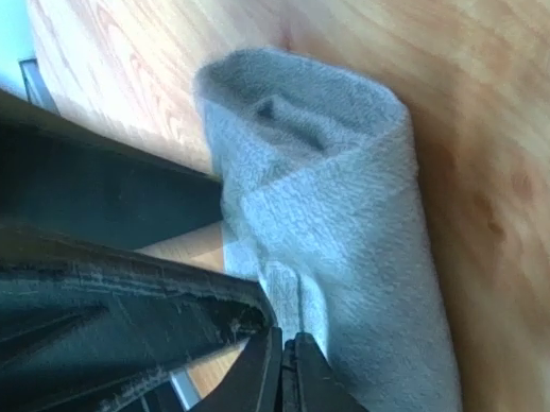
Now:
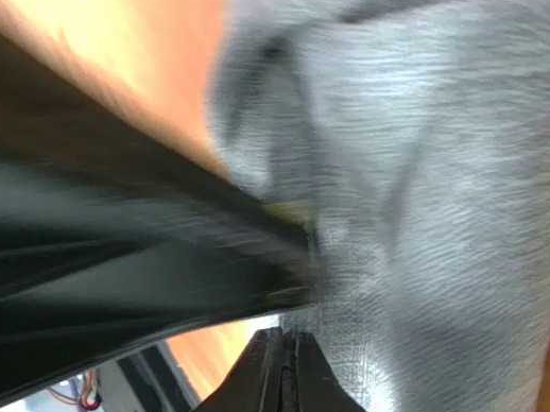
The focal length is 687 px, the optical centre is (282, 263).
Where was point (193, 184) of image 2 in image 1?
moved
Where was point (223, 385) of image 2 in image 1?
on the gripper
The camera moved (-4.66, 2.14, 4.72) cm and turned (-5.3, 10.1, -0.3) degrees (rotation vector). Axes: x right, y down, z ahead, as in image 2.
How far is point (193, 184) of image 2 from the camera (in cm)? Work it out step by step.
Match in image 1: it moved, so can't triangulate
Depth ≈ 11.5 cm
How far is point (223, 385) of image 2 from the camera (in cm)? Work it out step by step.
Match in image 1: it moves with the camera, so can't triangulate
Depth ≈ 11.0 cm
